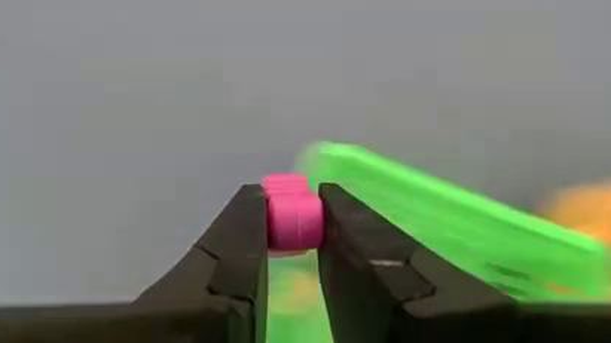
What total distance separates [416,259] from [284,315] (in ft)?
0.490

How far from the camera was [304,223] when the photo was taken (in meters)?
0.095

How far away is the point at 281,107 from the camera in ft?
0.717

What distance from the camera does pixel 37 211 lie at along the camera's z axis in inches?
7.91

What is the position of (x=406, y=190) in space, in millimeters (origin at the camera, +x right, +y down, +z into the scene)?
(35, 6, 178)

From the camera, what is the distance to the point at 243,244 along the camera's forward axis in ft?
0.253

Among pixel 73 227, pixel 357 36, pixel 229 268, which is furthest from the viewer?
pixel 357 36

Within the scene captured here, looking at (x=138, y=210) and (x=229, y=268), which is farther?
(x=138, y=210)

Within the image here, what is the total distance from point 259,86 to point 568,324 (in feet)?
0.619

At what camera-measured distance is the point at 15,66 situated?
20.0 cm

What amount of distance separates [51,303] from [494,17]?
0.239 meters

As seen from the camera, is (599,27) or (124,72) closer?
(124,72)

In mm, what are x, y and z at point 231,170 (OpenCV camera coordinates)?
(-33, -1, 215)

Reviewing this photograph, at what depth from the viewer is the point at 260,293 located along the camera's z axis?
0.221 ft

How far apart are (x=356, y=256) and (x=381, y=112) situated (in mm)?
153

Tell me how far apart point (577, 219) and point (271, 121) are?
13.9cm

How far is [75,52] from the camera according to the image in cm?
20.4

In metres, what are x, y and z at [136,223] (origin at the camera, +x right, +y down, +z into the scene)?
(-0.074, 0.023, 0.208)

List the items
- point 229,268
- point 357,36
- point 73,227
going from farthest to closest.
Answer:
point 357,36 > point 73,227 > point 229,268

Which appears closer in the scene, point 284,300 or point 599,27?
point 284,300

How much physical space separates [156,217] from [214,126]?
47 mm

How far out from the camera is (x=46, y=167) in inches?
7.94

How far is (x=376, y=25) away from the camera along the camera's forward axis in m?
0.226
